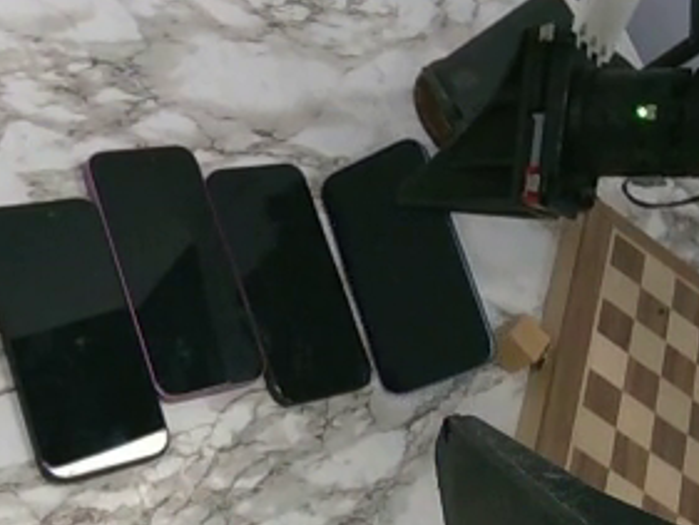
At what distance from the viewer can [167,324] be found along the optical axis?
51.6cm

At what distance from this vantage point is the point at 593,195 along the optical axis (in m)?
0.574

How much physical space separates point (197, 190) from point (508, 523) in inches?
18.21

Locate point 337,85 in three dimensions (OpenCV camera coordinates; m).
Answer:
(-0.011, -0.120, 0.681)

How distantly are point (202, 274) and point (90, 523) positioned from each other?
0.153 m

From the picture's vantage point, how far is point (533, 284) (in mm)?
708

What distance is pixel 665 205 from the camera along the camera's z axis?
83.9 cm

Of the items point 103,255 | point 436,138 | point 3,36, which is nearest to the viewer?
point 103,255

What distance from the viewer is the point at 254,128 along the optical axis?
2.040 ft

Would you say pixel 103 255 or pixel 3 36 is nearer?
pixel 103 255

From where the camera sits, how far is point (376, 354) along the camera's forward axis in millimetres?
593

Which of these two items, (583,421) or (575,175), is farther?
(583,421)

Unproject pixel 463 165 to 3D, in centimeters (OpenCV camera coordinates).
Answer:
(6.3, -5.5, 57.6)

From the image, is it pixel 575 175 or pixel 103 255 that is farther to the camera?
pixel 575 175

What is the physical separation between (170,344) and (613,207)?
1.378 ft

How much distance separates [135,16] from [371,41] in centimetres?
18.7

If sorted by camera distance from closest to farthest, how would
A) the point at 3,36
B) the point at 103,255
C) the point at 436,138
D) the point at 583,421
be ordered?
1. the point at 103,255
2. the point at 3,36
3. the point at 583,421
4. the point at 436,138

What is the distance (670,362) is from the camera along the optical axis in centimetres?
71.5

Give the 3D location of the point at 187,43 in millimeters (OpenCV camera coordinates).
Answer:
(-104, -139, 619)

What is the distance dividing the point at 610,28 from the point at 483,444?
0.489 meters

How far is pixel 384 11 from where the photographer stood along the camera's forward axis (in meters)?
0.742

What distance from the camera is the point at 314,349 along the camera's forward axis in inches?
22.32

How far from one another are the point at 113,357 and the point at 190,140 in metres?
0.159
